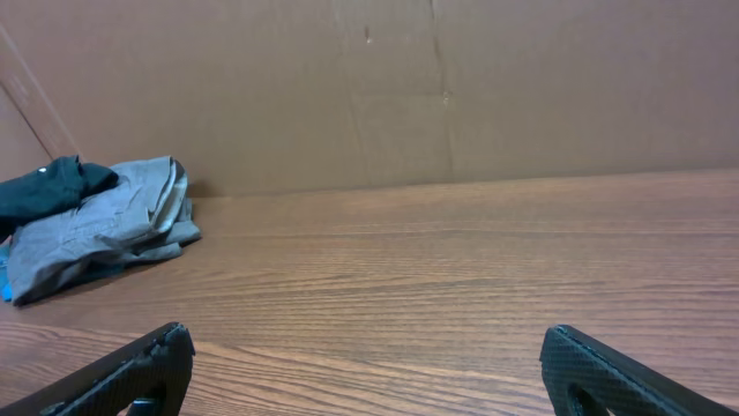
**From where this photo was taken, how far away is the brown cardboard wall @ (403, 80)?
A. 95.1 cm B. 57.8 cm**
B. 57.8 cm

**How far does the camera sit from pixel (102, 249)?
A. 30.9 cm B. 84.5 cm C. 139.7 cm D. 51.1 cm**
D. 51.1 cm

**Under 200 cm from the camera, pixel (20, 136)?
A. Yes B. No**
A. Yes

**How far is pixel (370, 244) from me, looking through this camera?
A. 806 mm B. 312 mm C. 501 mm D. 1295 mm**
C. 501 mm

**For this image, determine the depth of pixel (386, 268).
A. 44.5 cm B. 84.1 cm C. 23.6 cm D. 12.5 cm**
A. 44.5 cm

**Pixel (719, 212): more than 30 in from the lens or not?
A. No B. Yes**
A. No

